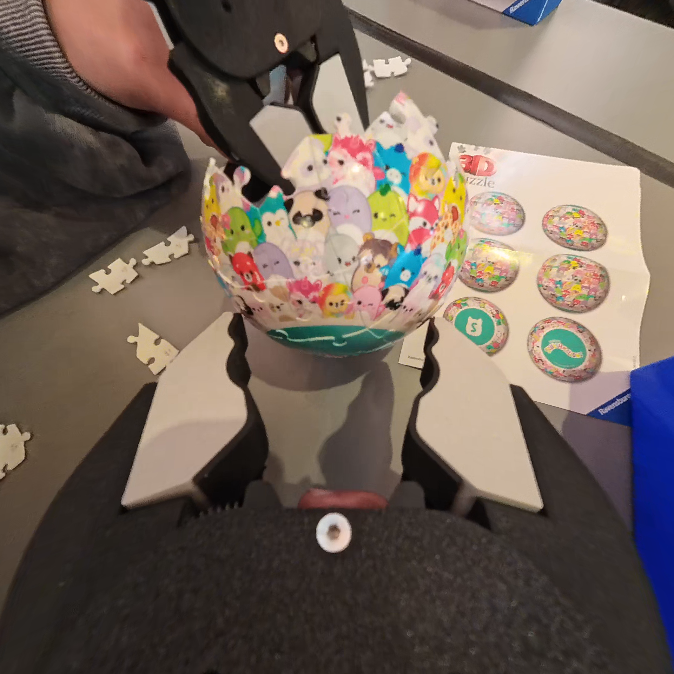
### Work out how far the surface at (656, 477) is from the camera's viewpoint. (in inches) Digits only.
5.8

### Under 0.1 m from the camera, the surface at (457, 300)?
nope

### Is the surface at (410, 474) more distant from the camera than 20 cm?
nope

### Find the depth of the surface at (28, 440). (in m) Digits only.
0.197

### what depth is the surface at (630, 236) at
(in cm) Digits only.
21.1

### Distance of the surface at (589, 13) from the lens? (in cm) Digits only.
29.1

